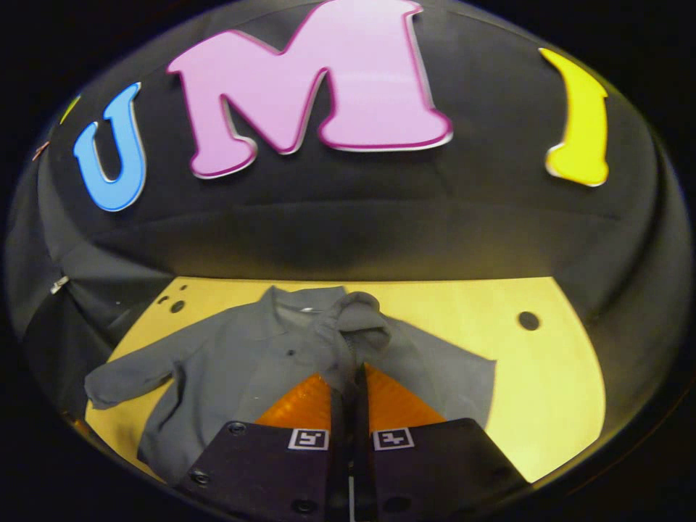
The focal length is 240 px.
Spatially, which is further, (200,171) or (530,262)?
(530,262)

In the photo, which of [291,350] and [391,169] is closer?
[391,169]

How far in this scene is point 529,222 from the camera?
0.325 metres

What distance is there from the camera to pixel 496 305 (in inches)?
15.87

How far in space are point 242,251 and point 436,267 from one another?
1.339ft

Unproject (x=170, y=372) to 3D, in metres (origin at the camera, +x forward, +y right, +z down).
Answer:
(0.335, -0.382, 0.268)

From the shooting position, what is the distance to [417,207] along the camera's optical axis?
0.337m

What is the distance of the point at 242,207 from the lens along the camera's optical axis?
1.188 feet

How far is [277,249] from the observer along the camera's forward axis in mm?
445

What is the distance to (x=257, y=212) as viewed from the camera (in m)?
0.369

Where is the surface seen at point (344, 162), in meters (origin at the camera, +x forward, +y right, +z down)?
(0.286, -0.004, -0.150)

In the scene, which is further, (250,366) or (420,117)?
(250,366)

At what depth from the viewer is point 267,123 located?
9.55 inches

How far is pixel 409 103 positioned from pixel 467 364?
42.8cm

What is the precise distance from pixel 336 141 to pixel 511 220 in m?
0.320

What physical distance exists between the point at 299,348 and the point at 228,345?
0.159m

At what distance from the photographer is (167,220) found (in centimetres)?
39.6

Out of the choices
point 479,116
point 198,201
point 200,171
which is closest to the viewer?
point 479,116

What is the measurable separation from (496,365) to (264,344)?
41.8cm

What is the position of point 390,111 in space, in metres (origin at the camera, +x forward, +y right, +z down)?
(0.225, 0.052, -0.206)

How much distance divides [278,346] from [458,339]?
1.072 ft

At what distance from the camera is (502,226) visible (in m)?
0.343

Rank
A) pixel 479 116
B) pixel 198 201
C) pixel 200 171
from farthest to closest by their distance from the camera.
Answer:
pixel 198 201
pixel 200 171
pixel 479 116
